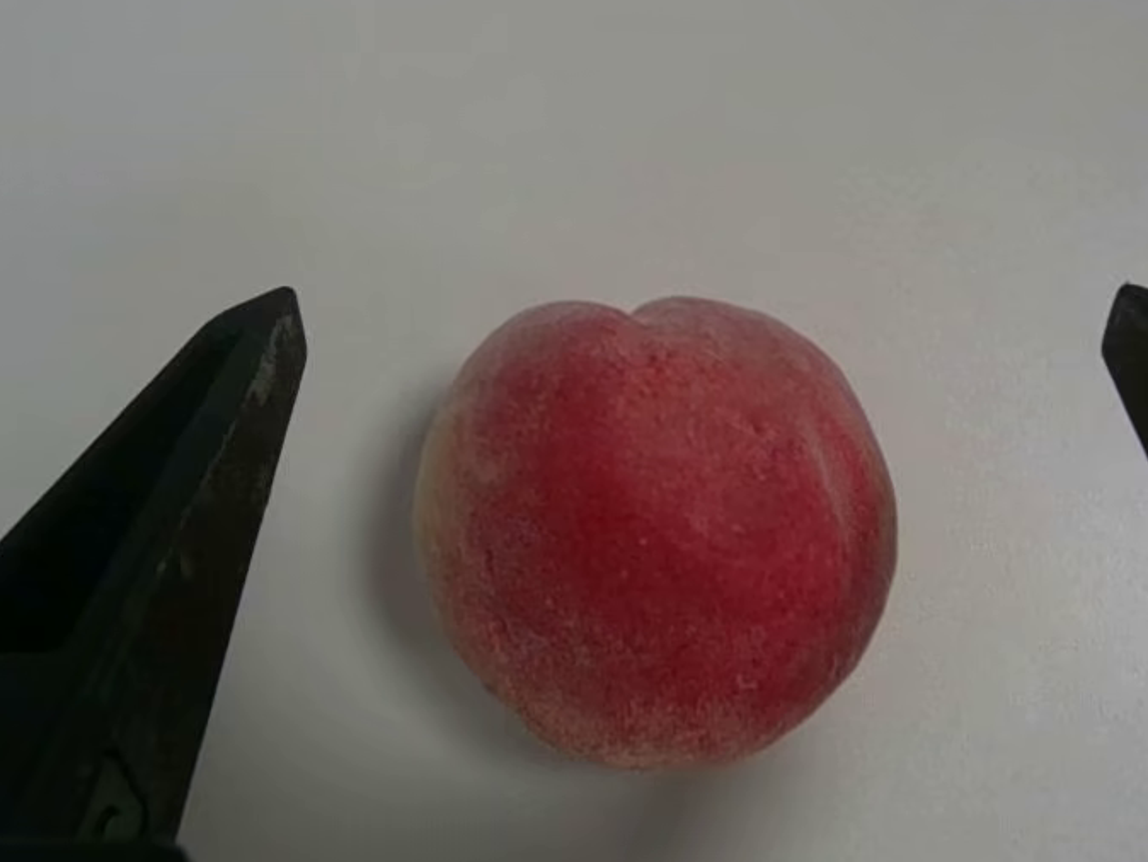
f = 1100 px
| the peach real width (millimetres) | 71 |
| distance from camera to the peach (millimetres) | 144 |
